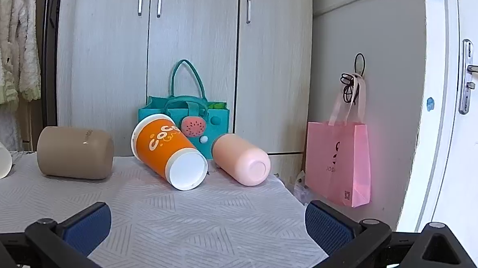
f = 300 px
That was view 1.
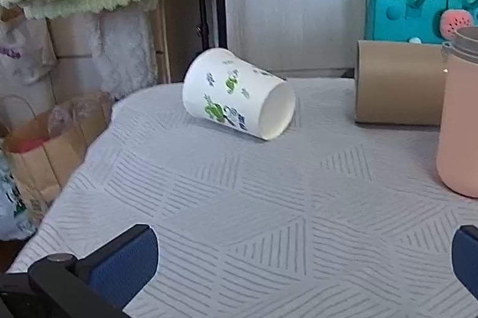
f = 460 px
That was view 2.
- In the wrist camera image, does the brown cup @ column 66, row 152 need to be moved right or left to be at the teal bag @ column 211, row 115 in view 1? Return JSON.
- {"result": "right"}
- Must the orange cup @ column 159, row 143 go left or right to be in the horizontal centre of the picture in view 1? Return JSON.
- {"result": "right"}
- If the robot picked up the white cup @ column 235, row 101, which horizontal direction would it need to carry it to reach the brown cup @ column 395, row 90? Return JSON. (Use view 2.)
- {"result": "right"}
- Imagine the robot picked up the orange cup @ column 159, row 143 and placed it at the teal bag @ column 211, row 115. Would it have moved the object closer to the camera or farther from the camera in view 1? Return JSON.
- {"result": "farther"}
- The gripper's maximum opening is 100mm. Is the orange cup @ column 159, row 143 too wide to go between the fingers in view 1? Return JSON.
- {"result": false}
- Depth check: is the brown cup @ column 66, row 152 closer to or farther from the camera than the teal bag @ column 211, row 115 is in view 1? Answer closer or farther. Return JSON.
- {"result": "closer"}
